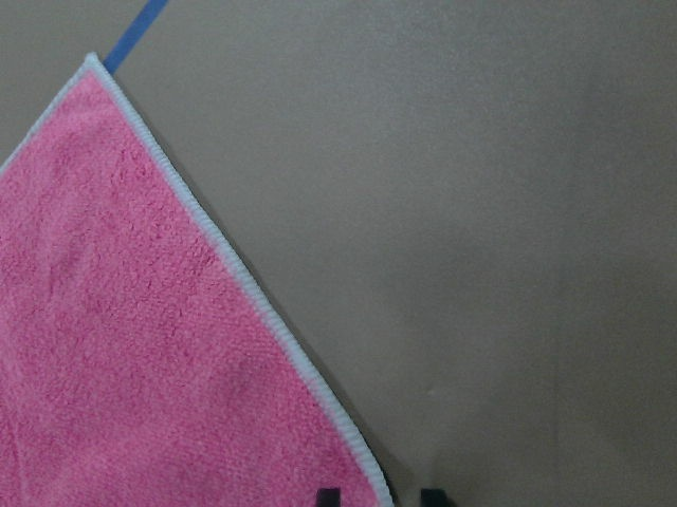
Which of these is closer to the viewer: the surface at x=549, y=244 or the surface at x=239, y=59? surface at x=549, y=244
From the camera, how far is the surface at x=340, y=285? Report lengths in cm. 17.6
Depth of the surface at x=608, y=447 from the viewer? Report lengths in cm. 14.0
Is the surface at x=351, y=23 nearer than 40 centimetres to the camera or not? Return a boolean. True
